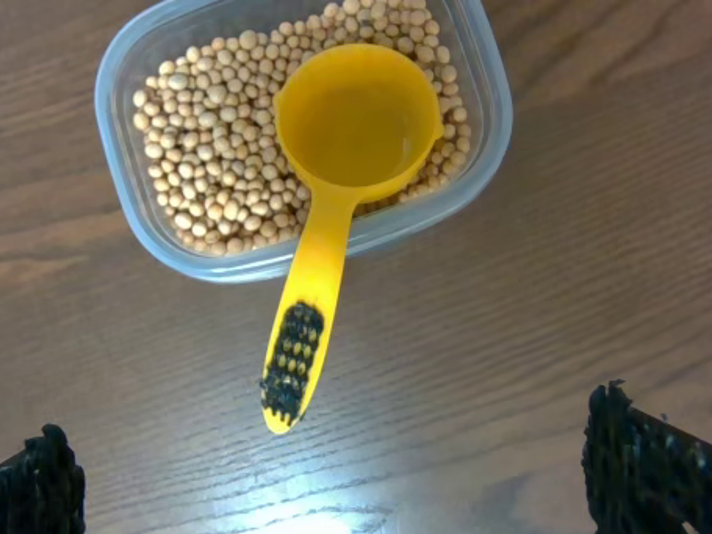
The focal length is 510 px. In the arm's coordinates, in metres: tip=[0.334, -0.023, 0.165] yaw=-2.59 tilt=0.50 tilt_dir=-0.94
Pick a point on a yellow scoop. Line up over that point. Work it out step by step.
Yellow scoop: at (357, 104)
Where the gripper would land: (328, 367)
Offset right in the picture ≈ 0.013 m
Offset up in the picture ≈ 0.117 m
Picture right, in the arm's axes = (cos(yaw), sin(yaw)) = (cos(-2.59), sin(-2.59)) = (-0.852, -0.524)
Picture up, in the arm's axes = (-sin(yaw), cos(yaw)) = (0.524, -0.852)
Move = offset right · picture right + offset up · picture up = 0.013 · (-0.852, -0.524) + 0.117 · (0.524, -0.852) = (0.050, -0.106) m
Target = tip + move = (0.334, -0.023) + (0.050, -0.106) = (0.384, -0.129) m
Distance to move = √(0.050² + (-0.106)²) = 0.117 m
Lined up before the move (within 0.02 m)? 0.117 ≥ 0.02, so no
